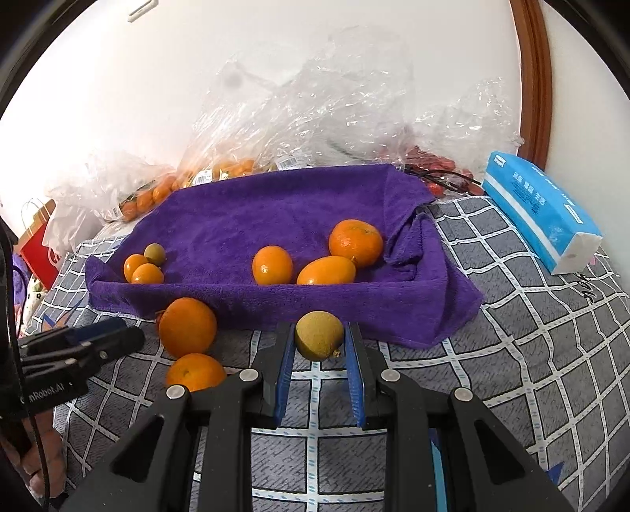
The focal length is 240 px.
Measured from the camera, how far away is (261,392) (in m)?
0.07

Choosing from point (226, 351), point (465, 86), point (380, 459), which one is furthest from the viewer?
point (465, 86)

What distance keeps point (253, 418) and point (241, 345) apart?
9.8 cm

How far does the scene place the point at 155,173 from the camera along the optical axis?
1.197 feet

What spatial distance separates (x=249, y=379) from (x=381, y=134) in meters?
0.30

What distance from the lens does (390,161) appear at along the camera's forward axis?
0.29 meters

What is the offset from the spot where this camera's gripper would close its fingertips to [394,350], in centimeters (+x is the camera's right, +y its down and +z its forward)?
(4.5, 1.3, 0.7)

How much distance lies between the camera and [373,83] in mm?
211

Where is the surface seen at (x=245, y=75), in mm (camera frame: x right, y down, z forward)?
(-108, -284, 260)

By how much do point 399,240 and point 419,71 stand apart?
14.30 inches

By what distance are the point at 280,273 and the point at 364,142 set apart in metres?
0.22

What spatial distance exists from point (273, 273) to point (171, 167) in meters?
0.44

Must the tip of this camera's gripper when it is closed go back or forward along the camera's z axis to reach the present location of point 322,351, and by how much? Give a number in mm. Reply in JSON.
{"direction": "back", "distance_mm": 23}

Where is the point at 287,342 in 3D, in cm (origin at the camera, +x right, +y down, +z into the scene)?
(-1.4, 3.2, 10.0)

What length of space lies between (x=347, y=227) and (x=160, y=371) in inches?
7.20

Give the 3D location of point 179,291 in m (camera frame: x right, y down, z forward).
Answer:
(-0.101, 0.017, 0.155)

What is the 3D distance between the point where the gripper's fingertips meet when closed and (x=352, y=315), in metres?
0.02

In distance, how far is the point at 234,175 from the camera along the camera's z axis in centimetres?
34.6

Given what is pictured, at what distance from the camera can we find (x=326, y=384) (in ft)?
0.42

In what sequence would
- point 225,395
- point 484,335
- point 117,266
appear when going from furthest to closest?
point 117,266 → point 484,335 → point 225,395

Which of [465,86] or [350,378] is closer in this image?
[350,378]

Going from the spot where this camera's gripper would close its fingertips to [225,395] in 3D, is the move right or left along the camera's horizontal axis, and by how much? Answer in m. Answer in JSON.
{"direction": "left", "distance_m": 0.031}

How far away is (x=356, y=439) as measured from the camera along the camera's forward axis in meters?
0.10

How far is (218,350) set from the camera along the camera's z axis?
6.11 inches

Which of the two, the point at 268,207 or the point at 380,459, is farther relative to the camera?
the point at 268,207

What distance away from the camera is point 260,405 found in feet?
0.22

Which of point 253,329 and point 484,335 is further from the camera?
point 253,329
